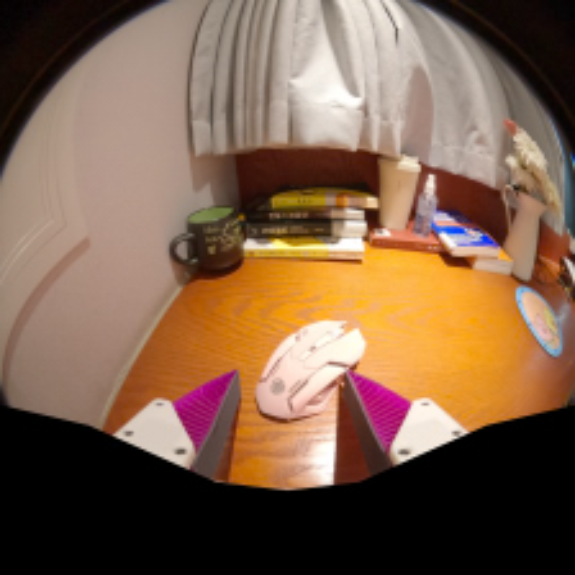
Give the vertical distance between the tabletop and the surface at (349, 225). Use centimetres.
5.1 cm.
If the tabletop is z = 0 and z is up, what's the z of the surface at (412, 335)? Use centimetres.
0.0 cm.
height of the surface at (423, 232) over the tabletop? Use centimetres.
3.6 cm.
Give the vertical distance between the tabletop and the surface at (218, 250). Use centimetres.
5.2 cm.
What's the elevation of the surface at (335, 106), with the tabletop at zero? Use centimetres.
25.7 cm.
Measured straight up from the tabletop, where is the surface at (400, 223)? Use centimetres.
4.1 cm.
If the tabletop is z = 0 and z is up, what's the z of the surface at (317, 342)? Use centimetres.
3.5 cm.
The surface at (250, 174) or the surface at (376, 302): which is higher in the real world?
The surface at (250, 174).
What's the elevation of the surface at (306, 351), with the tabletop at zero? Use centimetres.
3.7 cm.
